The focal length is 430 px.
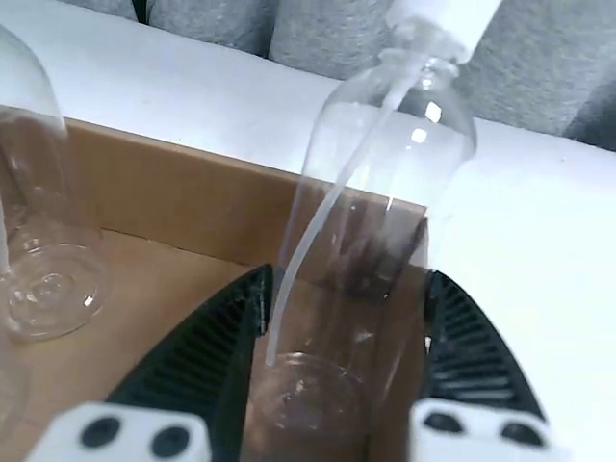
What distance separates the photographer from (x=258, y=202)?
0.17 meters

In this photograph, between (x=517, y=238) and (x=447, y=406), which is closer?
(x=447, y=406)

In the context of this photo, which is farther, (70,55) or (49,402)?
(70,55)

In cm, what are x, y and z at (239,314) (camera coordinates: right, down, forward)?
(-2.0, 2.2, 11.3)

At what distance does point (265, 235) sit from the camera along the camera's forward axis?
18.6cm

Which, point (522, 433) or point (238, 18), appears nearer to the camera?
point (522, 433)

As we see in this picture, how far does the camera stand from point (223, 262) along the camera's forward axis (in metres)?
0.20

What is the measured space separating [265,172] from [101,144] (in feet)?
0.21

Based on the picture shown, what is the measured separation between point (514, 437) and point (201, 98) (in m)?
0.25

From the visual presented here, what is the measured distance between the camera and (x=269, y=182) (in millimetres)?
164

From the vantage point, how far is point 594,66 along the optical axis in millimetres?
286

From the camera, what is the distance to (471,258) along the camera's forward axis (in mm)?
215

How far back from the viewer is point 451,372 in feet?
0.30

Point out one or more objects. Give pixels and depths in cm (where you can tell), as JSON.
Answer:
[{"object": "cardboard box", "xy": [165, 197], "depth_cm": 18.0}, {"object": "clear bottle", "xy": [385, 164]}]

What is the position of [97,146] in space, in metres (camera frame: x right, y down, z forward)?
(-0.083, -0.032, 0.165)

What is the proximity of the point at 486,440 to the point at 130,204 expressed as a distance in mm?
164

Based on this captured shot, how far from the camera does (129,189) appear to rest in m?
0.18

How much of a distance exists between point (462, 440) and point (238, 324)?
0.192 feet
